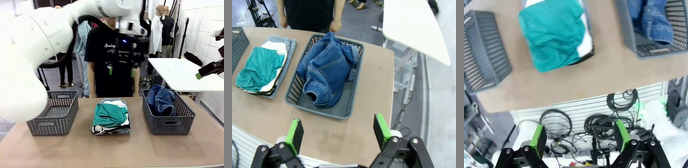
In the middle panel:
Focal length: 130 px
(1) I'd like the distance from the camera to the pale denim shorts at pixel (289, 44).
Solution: 22.5 in.
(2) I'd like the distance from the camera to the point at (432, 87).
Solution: 59.4 in.
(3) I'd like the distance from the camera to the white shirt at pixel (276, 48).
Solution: 21.1 in.
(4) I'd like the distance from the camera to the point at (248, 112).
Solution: 18.1 in.
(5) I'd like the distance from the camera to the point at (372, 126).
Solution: 19.7 in.
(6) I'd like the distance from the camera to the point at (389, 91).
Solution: 22.3 in.
